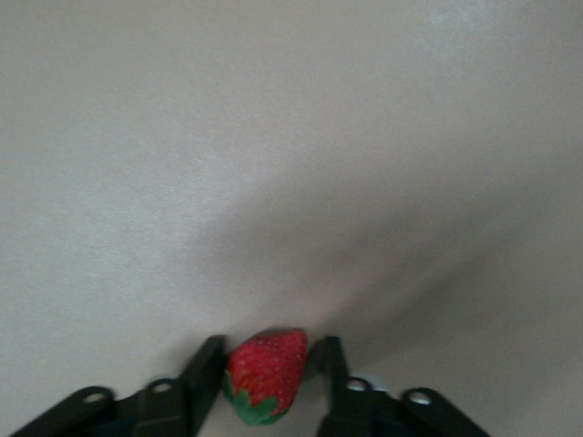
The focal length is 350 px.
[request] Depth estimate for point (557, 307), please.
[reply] Roughly 15.7 cm from the viewpoint.
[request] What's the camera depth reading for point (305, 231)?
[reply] Roughly 15.3 cm from the viewpoint.
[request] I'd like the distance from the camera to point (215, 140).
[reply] The depth is 15.2 cm.
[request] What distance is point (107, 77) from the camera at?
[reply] Close to 15.1 cm.
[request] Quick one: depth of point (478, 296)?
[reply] That's 15.5 cm.
